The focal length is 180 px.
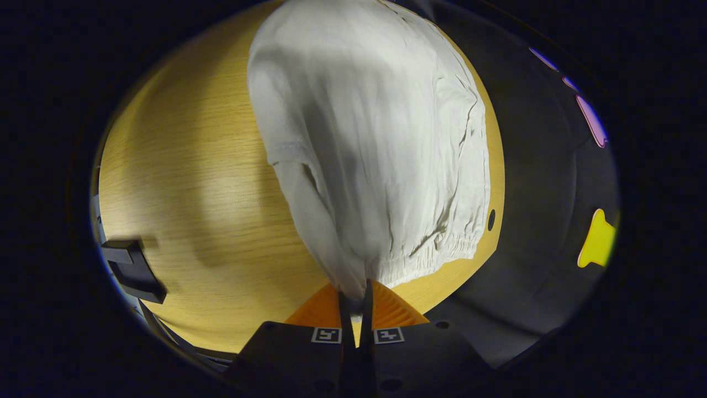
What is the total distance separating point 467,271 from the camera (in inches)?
11.35

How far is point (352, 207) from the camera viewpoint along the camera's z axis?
0.136 m

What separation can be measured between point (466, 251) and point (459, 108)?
0.257m

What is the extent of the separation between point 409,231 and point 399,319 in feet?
0.350

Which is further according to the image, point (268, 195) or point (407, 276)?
point (407, 276)

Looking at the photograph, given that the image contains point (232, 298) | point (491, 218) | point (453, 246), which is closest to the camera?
point (232, 298)

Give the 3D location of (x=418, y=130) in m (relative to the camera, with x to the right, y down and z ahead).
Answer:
(0.063, -0.082, 0.154)

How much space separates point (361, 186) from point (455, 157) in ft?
0.481

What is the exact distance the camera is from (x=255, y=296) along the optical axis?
4.32 inches

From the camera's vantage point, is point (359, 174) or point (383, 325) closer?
point (383, 325)

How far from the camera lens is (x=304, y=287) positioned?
13.1 cm

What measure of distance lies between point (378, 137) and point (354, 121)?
0.025m

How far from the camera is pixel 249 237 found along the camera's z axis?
0.352ft

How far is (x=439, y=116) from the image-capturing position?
173 mm

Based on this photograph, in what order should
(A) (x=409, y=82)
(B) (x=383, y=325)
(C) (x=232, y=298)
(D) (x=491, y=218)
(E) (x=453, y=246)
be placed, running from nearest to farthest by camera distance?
(B) (x=383, y=325) → (C) (x=232, y=298) → (A) (x=409, y=82) → (E) (x=453, y=246) → (D) (x=491, y=218)

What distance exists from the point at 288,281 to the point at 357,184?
105 mm

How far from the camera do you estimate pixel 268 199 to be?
0.366ft

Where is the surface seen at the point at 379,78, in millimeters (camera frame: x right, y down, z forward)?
(23, -132, 126)

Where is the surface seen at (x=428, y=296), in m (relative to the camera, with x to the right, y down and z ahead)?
(0.116, 0.165, 0.225)

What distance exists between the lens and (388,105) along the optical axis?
0.135 meters

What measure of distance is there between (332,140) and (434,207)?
5.34 inches

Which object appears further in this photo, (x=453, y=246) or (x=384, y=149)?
(x=453, y=246)

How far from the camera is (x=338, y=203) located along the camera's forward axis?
12.9 centimetres
